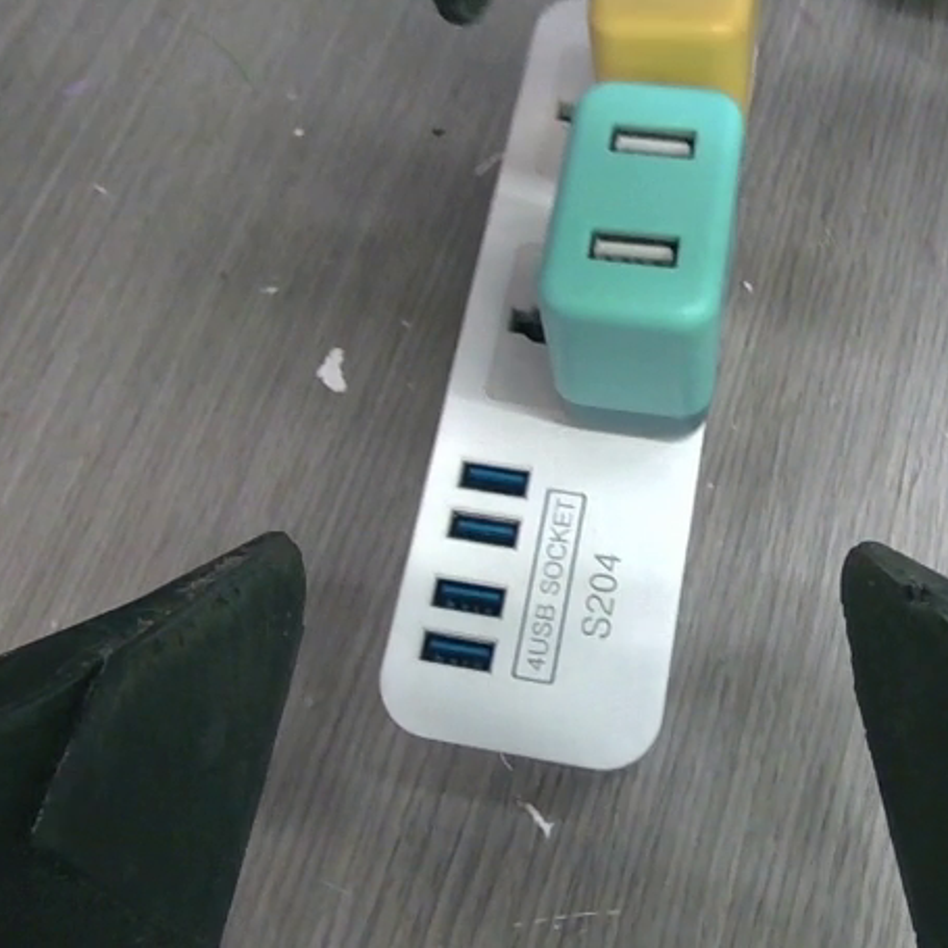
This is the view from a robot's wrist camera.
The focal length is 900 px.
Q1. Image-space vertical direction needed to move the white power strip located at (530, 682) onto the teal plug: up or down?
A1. up

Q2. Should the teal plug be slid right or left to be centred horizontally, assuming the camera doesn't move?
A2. left

